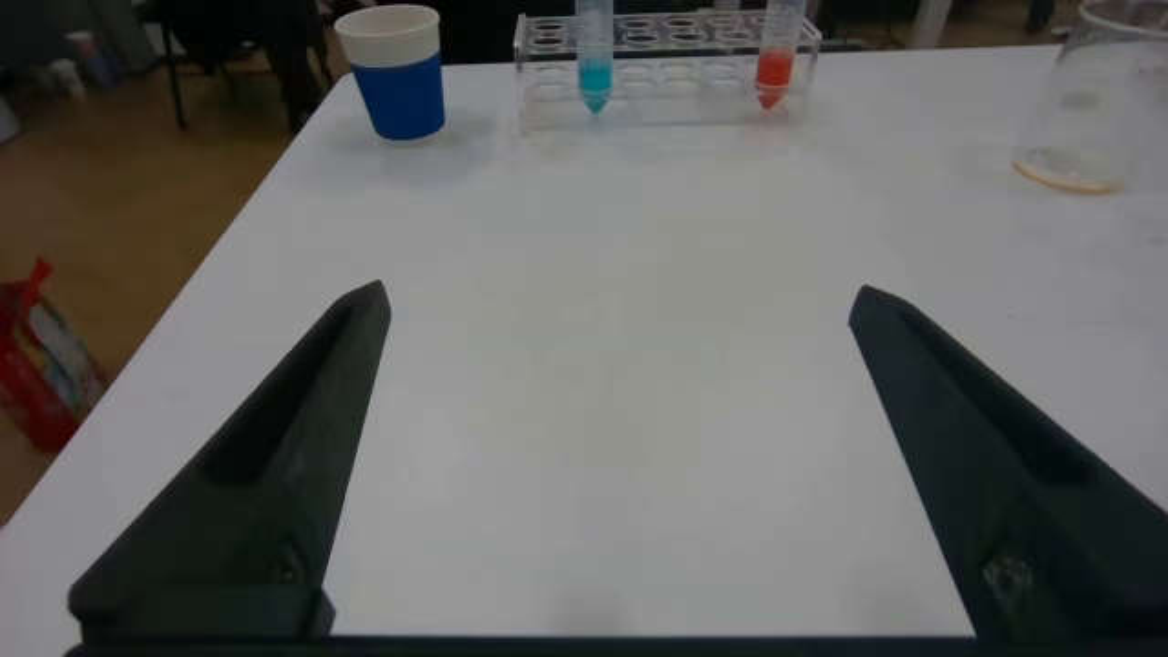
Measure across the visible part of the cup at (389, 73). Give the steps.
Real span ≈ 6.6 cm
Endpoints: (354, 76), (441, 71)
Apparent span = √((441 - 354)² + (76 - 71)²) = 87 px
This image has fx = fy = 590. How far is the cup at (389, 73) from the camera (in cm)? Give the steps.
Distance = focal length × real span / apparent span = 590 × 6.6 / 87 = 44.8 cm
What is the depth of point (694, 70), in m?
0.561
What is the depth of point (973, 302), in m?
0.329
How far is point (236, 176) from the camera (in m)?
1.948
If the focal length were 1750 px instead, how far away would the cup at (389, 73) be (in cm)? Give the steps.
Distance = focal length × real span / apparent span = 1750 × 6.6 / 87 = 132.8 cm
